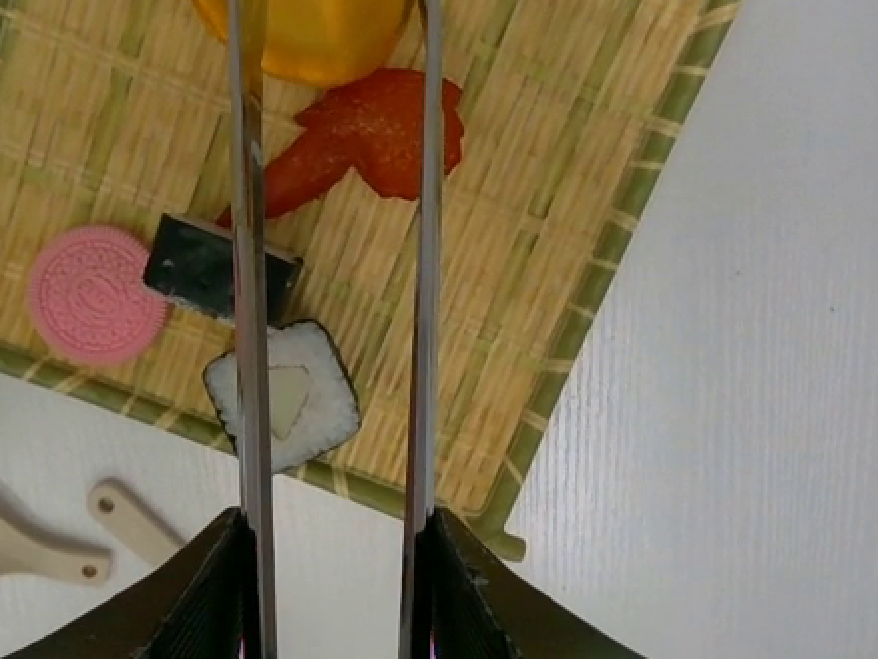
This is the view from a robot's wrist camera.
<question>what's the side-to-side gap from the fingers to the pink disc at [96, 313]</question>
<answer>left 7.8 cm</answer>
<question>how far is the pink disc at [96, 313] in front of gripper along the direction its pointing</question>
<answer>10.4 cm</answer>
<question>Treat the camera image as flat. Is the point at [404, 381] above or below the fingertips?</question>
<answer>above</answer>
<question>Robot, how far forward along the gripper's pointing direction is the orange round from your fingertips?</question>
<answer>13.9 cm</answer>
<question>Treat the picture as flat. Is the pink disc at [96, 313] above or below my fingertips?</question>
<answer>above</answer>
